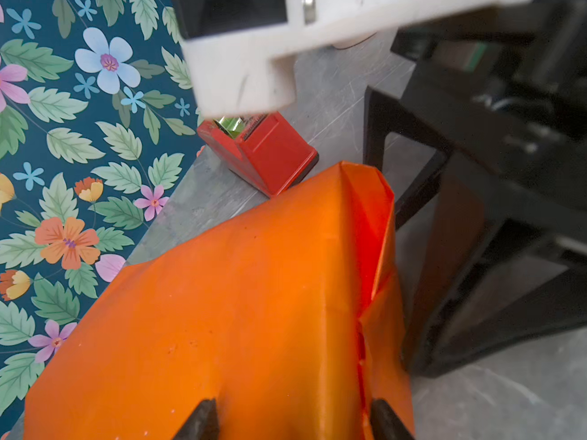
lateral offset of the red tape dispenser from the gripper fingers in centimetres? Count right as positive.

-2.3

Would the hand remain short of the red tape dispenser following a 11 centimetres forward move along its axis?

yes

up or down in the picture so the gripper points at the red tape dispenser

up

